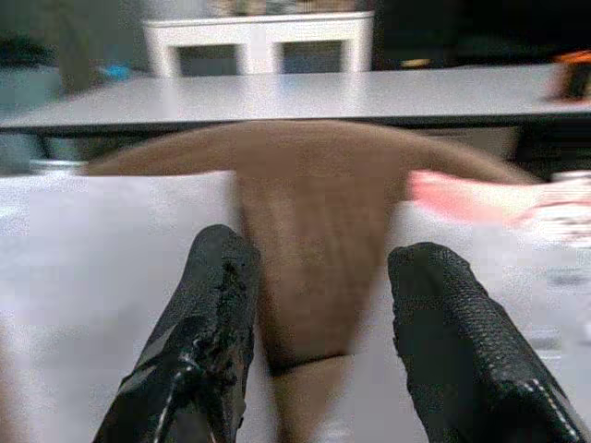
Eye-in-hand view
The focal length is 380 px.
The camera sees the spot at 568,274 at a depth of 257 mm.
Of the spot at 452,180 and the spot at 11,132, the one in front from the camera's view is the spot at 452,180.
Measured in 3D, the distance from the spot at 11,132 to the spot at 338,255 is 736 mm.
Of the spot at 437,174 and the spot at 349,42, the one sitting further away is the spot at 349,42.
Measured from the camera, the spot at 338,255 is 551 mm away.
